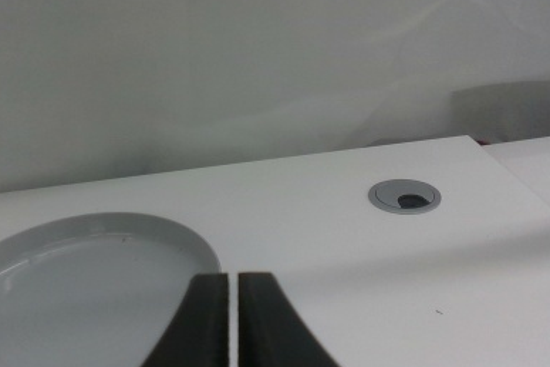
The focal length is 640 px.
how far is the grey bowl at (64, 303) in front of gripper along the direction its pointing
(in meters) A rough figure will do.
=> approx. 0.27 m
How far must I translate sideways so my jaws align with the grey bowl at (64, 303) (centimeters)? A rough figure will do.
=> left by 11 cm
